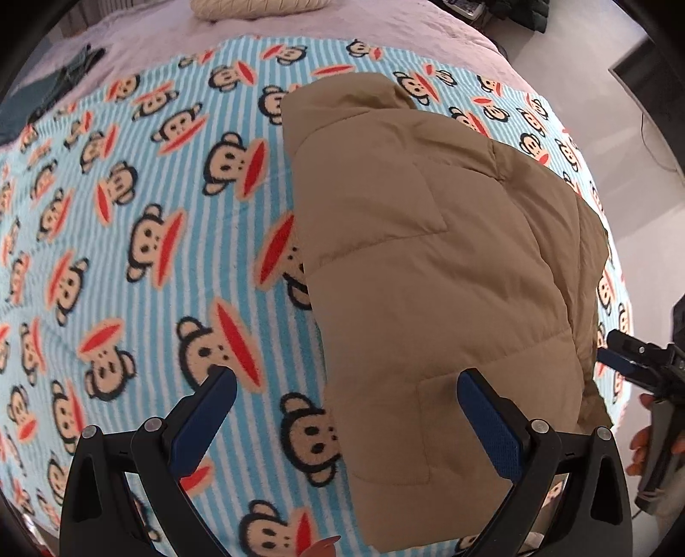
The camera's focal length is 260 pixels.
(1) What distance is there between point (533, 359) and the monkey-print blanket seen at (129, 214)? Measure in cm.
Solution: 36.4
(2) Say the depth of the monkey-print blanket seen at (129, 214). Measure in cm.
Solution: 19.9
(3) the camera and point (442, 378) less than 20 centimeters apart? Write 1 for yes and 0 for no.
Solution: 1
